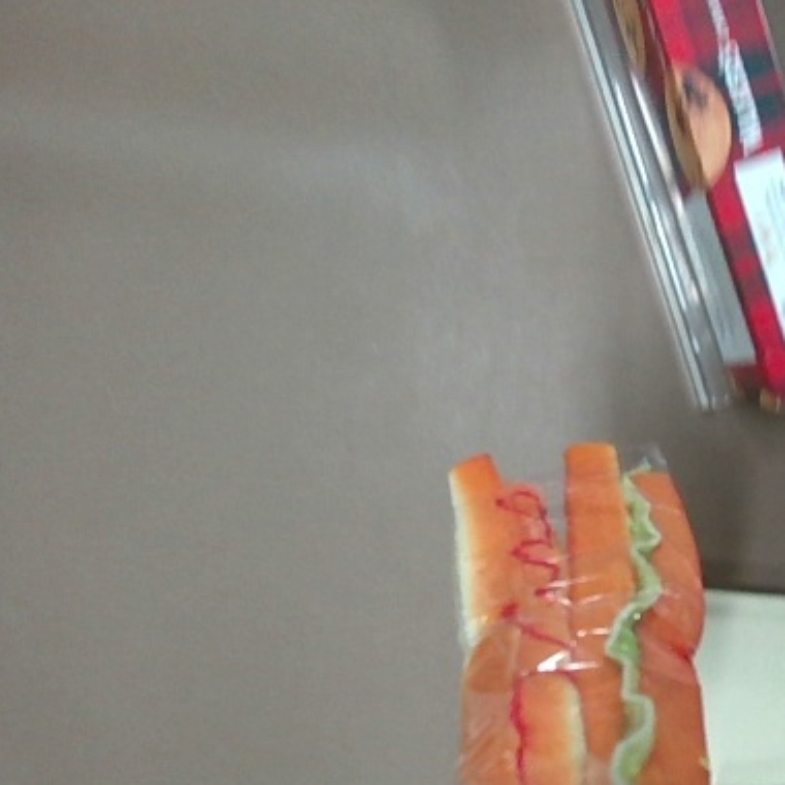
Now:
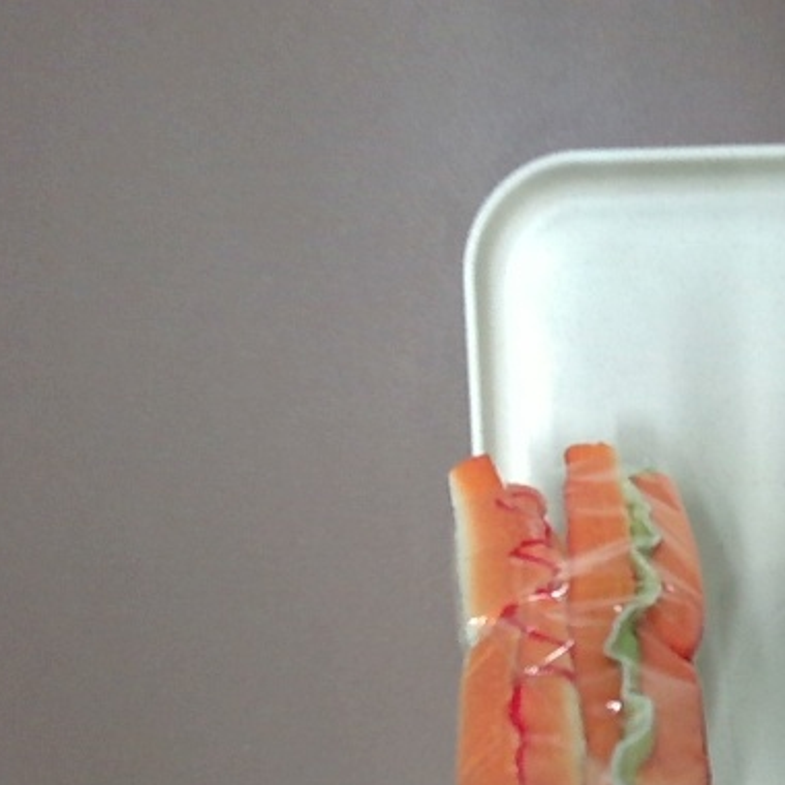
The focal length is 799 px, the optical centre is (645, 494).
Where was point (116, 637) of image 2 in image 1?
out of view
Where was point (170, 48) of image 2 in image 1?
[389, 492]
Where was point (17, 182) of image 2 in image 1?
[289, 550]
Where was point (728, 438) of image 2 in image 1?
hidden
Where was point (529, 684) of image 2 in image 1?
moved
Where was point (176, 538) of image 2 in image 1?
[352, 746]
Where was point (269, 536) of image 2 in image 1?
[407, 749]
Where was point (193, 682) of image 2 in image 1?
out of view
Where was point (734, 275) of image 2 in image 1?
hidden
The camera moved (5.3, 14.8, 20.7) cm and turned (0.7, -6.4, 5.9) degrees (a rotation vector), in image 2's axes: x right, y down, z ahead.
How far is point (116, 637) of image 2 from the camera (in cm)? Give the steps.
Match in image 1: out of view, so can't triangulate
Depth by eye ≈ 26.3 cm
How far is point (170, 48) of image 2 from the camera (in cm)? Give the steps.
Match in image 1: (389, 492)
Lens distortion: small
Without the rotation = (389, 492) rotated by (-0.7, 6.4, -5.9) degrees = (486, 523)
Parallax in y = 523 - 48 = 475 px
Pixels from centre = 523 - 494 = 29 px
Depth = (focal length · move down - pixels from centre · move ahead) / parallax = (799 · 14.8 - 29 · 20.7) / 475 = (11825.2 - 600.3) / 475 = 11224.9 / 475 = 23.6 cm
